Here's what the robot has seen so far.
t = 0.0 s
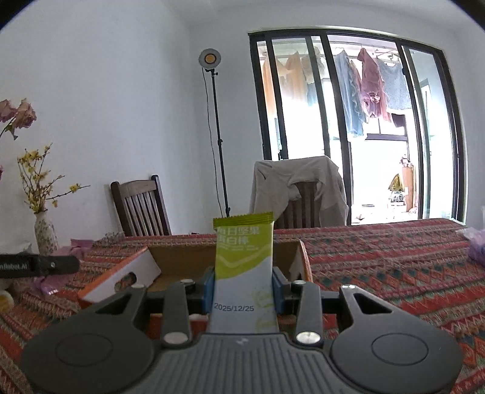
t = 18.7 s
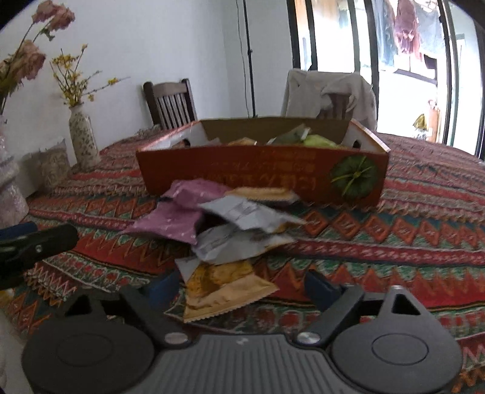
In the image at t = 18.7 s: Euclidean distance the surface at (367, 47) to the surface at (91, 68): 2.13 m
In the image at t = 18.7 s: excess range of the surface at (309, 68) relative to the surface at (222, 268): 1.48 m
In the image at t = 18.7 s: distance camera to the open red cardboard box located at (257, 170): 0.26 m
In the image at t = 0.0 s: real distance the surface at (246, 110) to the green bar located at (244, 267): 2.04 m
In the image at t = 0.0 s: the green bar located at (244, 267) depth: 0.12 m
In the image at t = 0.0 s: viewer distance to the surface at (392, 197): 3.24 m
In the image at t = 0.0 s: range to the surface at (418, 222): 0.60 m
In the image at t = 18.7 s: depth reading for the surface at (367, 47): 1.36 m
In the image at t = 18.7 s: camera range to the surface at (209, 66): 1.41 m
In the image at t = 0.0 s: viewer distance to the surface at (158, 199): 1.27 m
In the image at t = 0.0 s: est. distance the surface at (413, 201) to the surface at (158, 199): 3.89 m
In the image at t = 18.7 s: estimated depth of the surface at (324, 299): 0.10 m
